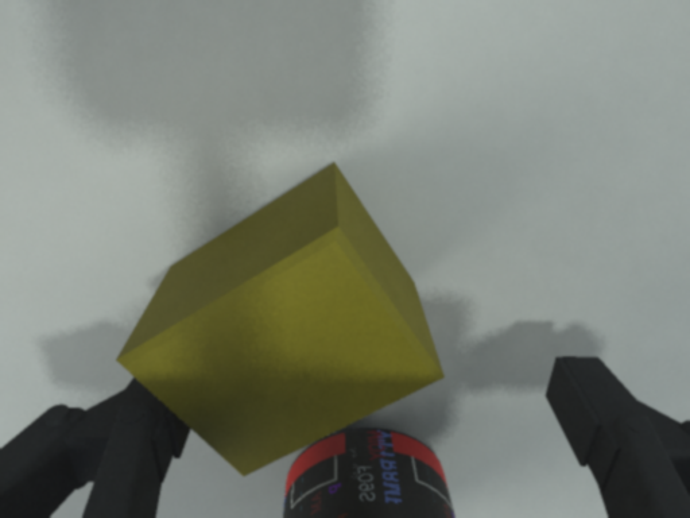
Prompt: To center pixel (280,35) on the gripper's axis, what sideways and vertical motion is required? Roughly is fine. Don't use digits.
Response: one inch to the left, three inches up

Prompt: Is pixel (124,181) or the block nearer my end effector?
Response: the block

Prompt: Say how far the tool tip is from pixel (390,77). Roughly is fine. Don't use digits.
Response: three inches

